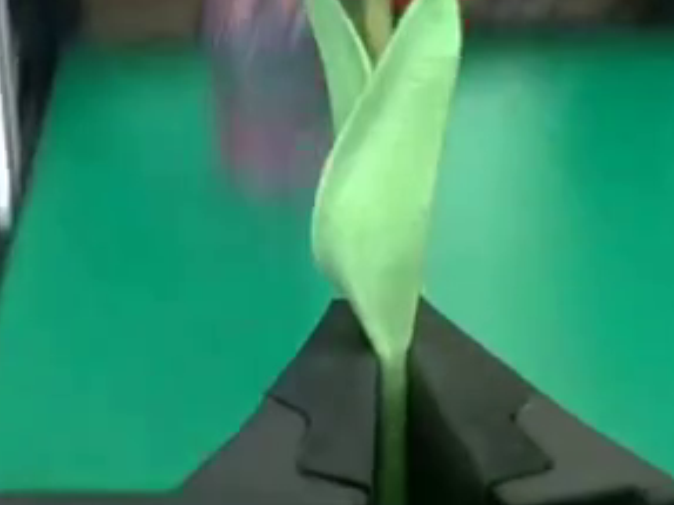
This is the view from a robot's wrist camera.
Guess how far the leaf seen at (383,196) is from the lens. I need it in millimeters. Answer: ~88 mm
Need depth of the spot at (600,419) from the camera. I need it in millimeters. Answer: ~321 mm
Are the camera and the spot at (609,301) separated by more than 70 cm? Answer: No
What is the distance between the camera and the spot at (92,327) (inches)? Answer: ~13.3 in
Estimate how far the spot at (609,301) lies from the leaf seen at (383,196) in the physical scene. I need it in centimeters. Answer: ~28.6 cm
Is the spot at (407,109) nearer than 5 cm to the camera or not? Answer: No
